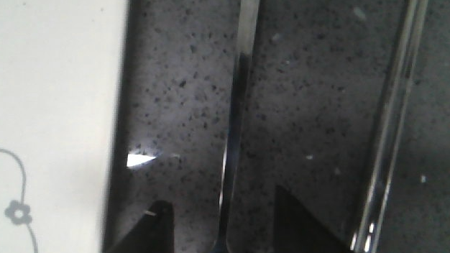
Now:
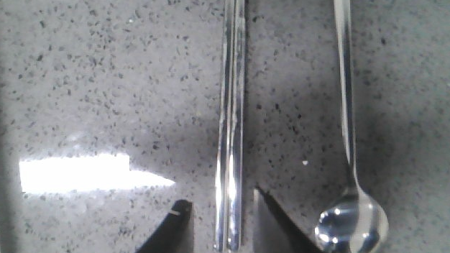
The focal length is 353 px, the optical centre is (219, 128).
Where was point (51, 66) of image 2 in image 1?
[192, 95]
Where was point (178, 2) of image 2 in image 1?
[341, 50]
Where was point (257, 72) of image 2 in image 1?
[410, 139]
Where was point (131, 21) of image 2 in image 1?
[287, 62]
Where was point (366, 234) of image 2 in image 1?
out of view
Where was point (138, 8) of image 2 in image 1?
[297, 50]
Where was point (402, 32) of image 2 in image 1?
out of view
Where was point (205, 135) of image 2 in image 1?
[341, 195]
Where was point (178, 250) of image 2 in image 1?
on the gripper
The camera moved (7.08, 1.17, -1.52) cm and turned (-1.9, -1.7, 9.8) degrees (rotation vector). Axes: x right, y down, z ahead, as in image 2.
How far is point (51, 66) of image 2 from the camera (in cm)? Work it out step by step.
In image 1: (192, 95)
Lens distortion: small
With the camera's turn undone = (192, 95) rotated by (1.9, 1.7, -9.8) degrees = (196, 87)
Shift in x = 196 - 51 = 145 px
Pixels from centre = 196 - 219 = -23 px
Depth = (focal length × move right - pixels from centre × move ahead) / shift = (353 × 7.08 - (-23) × (-1.52)) / 145 = (2499.24 - 34.96) / 145 = 2464.28 / 145 = 17.0 cm
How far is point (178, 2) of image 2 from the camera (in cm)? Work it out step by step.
In image 1: (341, 50)
Lens distortion: small
With the camera's turn undone = (341, 50) rotated by (1.9, 1.7, -9.8) degrees = (338, 16)
Shift in x = 338 - 178 = 160 px
Pixels from centre = 338 - 219 = 119 px
Depth = (focal length × move right - pixels from centre × move ahead) / shift = (353 × 7.08 - 119 × (-1.52)) / 160 = (2499.24 - (-180.88)) / 160 = 2680.12 / 160 = 16.8 cm
